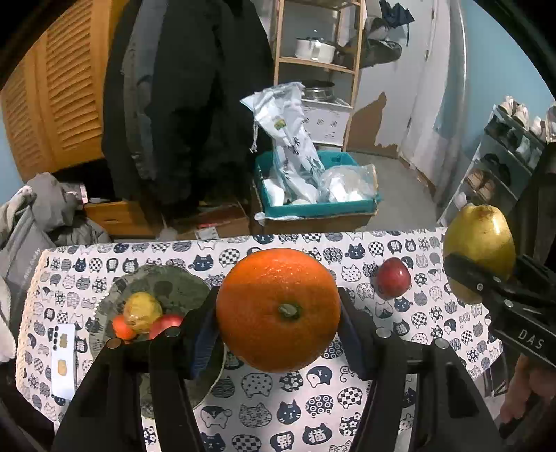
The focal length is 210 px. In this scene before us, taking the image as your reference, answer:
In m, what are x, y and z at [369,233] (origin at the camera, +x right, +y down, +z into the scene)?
(0.205, -0.004, 0.437)

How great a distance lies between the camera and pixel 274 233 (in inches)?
22.88

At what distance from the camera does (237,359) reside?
25.6 centimetres

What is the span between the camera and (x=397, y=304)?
35.3 centimetres

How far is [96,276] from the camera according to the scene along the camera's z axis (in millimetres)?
319

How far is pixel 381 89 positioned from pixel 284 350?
181.2cm

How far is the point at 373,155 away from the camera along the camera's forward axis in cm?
164.8

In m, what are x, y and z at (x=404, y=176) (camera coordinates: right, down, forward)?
(1.052, -0.482, 1.483)

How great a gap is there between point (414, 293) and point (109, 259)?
2.092 feet

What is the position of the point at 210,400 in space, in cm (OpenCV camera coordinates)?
(-9.2, 22.9, 21.9)

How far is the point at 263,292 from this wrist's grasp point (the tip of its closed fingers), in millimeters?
51

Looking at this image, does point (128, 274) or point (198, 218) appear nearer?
point (128, 274)

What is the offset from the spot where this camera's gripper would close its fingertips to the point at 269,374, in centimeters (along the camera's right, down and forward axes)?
(-0.9, 15.2, 11.2)

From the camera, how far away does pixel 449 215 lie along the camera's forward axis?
102.0cm

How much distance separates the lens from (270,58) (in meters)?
0.542

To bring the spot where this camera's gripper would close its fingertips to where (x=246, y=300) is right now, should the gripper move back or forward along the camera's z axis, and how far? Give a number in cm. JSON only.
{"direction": "back", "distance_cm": 4.9}

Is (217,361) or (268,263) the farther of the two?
(217,361)

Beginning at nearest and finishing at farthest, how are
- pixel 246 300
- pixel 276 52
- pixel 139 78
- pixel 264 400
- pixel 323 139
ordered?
pixel 246 300, pixel 264 400, pixel 139 78, pixel 276 52, pixel 323 139

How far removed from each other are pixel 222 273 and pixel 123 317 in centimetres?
18.3

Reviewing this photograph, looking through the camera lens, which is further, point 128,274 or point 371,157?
point 371,157

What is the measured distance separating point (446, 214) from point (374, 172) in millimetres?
977

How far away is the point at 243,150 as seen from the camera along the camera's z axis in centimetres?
56.1

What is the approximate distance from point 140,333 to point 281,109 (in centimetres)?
56.5

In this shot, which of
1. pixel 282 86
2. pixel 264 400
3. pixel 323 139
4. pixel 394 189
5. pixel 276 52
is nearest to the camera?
pixel 264 400

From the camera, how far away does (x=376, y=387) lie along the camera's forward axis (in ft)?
0.152

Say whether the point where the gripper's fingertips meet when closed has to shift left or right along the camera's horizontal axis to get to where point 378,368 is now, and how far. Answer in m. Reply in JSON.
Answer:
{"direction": "right", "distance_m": 0.034}

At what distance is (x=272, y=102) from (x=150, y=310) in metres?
0.501
